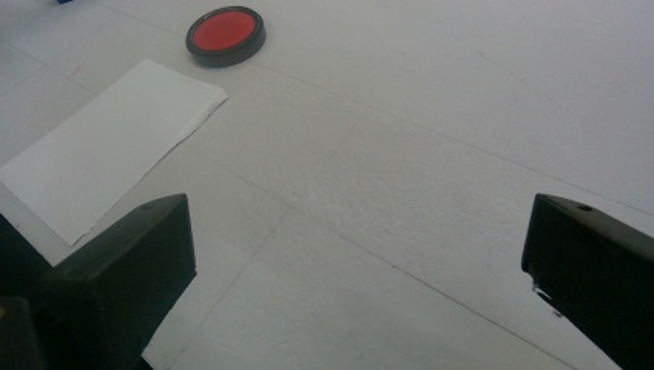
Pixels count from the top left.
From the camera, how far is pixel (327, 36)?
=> 28.4 centimeters
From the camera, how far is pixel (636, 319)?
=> 6.3 centimeters
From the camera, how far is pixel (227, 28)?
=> 29.0 centimeters
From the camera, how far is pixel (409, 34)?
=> 27.2 centimeters
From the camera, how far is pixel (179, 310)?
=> 17.8 centimeters
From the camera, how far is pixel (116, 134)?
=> 25.5 centimeters
